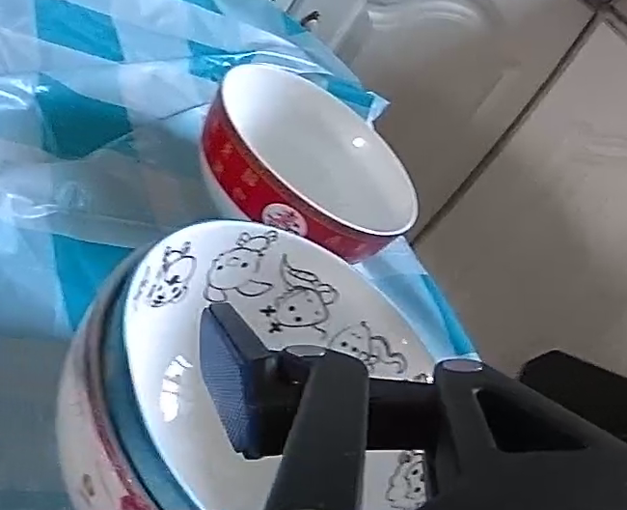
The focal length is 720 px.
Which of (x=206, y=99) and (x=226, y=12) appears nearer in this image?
(x=206, y=99)

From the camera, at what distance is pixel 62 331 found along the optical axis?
210 mm

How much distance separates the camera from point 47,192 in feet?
0.806

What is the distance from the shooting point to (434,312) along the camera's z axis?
349mm

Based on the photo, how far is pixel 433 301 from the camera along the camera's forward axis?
0.355 m

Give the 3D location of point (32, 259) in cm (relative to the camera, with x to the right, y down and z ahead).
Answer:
(-9.2, 0.3, 22.1)

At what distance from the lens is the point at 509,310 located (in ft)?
2.742

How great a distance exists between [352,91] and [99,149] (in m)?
0.217

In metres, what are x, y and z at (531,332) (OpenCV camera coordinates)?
(0.261, 0.096, 0.808)

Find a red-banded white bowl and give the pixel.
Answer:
(303, 177)

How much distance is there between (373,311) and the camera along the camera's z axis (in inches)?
7.87

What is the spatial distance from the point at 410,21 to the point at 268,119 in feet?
1.270

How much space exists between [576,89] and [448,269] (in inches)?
10.98

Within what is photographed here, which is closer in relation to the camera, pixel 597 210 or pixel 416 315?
pixel 416 315

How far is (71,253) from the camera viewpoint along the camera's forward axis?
0.771 feet

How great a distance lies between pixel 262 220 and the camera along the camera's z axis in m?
0.271

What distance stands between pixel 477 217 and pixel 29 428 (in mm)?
759

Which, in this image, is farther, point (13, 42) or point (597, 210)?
point (597, 210)
